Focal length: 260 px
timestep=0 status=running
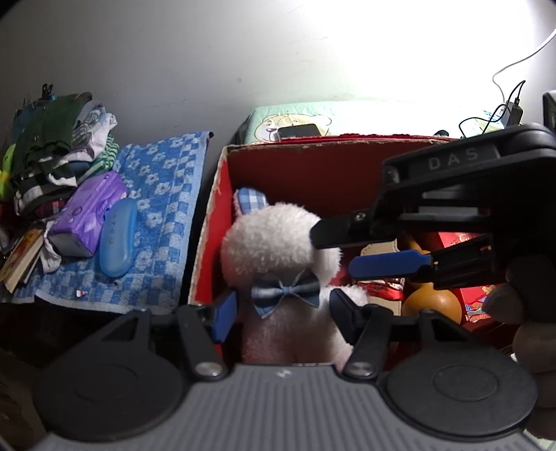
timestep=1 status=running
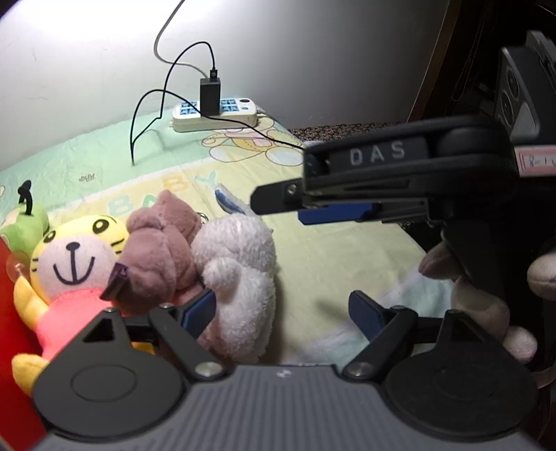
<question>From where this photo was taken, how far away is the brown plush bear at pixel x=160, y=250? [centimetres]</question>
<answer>15.0 cm</answer>
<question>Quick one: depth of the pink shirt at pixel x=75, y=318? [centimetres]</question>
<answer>12.6 cm</answer>
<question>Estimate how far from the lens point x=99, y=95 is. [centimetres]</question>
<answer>38.1 cm</answer>
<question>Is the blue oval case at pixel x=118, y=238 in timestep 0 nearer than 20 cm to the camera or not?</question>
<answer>no</answer>
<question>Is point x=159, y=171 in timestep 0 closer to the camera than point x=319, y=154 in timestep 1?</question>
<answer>no</answer>
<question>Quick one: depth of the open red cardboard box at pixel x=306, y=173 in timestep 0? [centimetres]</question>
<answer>22.5 cm</answer>
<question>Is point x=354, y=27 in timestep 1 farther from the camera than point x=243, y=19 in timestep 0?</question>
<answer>yes</answer>
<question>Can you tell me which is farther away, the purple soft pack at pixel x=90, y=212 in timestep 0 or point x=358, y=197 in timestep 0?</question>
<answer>the purple soft pack at pixel x=90, y=212 in timestep 0</answer>
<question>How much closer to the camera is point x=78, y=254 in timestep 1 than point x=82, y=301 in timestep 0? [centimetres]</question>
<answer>12.7 cm</answer>
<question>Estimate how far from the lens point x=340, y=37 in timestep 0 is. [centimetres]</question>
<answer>43.4 cm</answer>
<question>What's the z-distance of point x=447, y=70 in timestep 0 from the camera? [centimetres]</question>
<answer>46.4 cm</answer>
